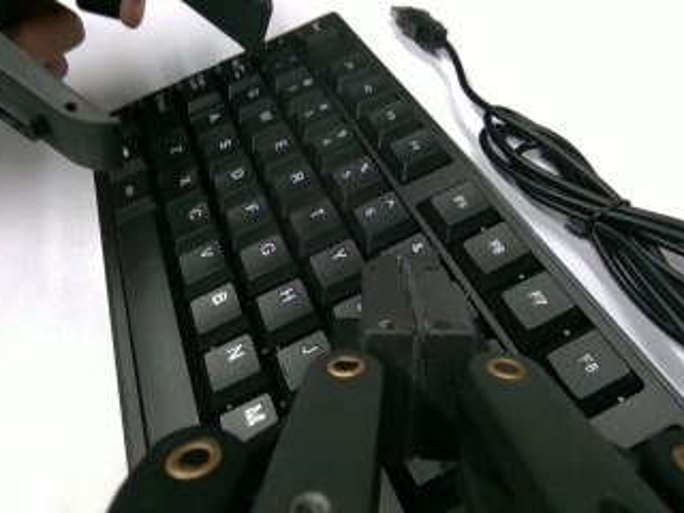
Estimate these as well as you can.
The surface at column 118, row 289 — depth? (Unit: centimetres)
15.6 cm
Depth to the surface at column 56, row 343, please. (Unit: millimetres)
166 mm
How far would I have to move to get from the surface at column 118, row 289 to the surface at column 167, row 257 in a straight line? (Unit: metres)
0.019 m
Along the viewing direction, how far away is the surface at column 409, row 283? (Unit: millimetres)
90 mm
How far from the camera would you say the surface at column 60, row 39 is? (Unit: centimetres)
19.2 cm
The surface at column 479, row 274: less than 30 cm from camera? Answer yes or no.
yes
